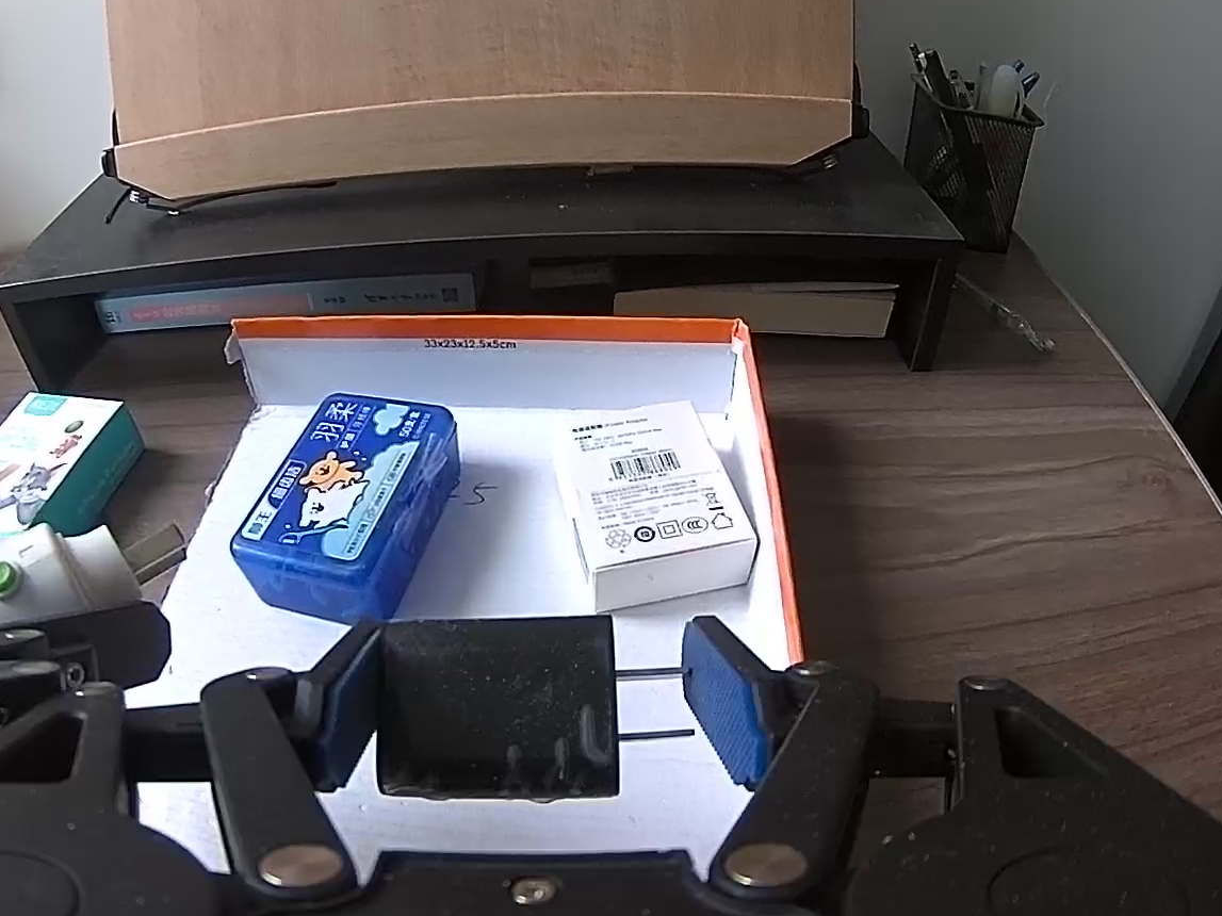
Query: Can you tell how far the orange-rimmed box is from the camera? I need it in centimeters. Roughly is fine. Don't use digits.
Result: thirty-four centimetres
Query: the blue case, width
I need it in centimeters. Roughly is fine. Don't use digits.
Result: six centimetres
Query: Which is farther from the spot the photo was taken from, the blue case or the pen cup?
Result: the pen cup
